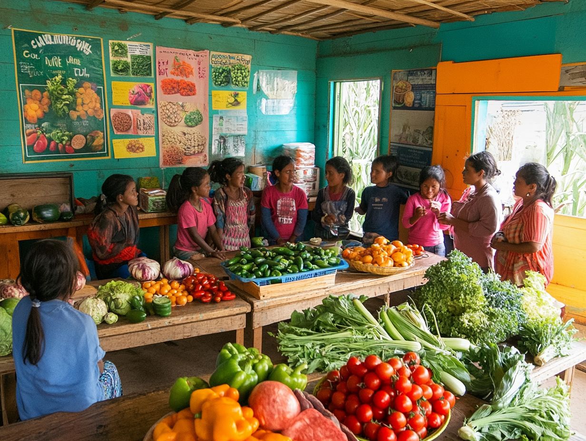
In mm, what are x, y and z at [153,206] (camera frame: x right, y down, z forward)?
(-1736, -181, 6164)

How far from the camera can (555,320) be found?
320cm

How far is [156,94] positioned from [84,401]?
15.8 ft

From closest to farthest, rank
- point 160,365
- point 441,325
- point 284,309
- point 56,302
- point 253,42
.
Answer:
point 56,302 < point 441,325 < point 284,309 < point 160,365 < point 253,42

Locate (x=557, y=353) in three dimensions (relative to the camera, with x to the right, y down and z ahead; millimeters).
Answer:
(1613, 811, 3016)

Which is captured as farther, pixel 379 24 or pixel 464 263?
pixel 379 24

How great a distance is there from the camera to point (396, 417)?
1973 mm

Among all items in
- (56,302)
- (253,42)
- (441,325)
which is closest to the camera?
(56,302)

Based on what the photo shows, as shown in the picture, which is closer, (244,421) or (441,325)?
(244,421)

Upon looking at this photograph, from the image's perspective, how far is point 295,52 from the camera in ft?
24.7

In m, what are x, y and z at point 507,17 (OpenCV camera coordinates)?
(2.18, -2.06, 5.02)

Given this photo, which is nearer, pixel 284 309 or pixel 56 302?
pixel 56 302

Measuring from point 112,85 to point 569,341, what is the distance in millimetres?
5554

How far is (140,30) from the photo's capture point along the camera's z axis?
6.18 meters

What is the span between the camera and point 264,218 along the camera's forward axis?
5.88 meters

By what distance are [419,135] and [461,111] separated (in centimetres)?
69

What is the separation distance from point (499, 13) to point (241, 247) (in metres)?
3.60

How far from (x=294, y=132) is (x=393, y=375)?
20.1 ft

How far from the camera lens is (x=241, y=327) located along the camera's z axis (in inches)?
145

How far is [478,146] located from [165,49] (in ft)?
13.3

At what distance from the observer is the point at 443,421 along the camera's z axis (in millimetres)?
2148

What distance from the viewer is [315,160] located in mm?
8047

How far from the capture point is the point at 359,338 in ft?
9.17
